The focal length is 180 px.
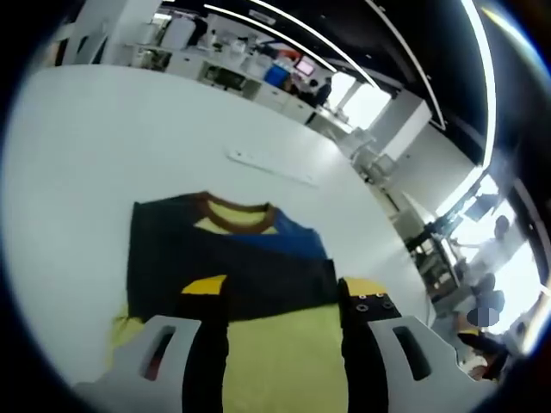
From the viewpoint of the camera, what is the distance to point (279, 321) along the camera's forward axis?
0.204 meters

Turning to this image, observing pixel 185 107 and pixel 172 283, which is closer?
pixel 172 283

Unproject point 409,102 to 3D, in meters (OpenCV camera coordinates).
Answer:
(2.916, -2.284, 2.991)

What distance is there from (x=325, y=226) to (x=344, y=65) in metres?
7.848

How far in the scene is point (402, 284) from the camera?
1.431 ft

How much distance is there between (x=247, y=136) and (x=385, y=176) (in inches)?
128.31

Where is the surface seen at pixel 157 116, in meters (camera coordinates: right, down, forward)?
(-0.327, -0.222, 0.353)

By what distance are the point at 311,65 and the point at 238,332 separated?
566.8 centimetres

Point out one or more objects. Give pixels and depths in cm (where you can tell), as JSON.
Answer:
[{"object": "thin white strip", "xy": [271, 168], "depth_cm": 46.9}, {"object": "folded dark navy garment", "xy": [228, 258], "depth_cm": 23.2}, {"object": "yellow-green template", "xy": [284, 361]}]

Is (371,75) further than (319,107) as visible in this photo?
Yes

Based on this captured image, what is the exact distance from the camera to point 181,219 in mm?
228

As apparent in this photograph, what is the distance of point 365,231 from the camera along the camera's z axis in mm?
527

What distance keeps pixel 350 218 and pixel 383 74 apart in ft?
18.425

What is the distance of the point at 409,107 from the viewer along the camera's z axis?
300.8 centimetres

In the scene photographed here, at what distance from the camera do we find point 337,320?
0.245 m

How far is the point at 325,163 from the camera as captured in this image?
75.6 centimetres

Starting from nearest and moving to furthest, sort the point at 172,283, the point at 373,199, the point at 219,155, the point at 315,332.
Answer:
the point at 172,283 → the point at 315,332 → the point at 219,155 → the point at 373,199

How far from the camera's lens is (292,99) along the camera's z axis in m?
2.080
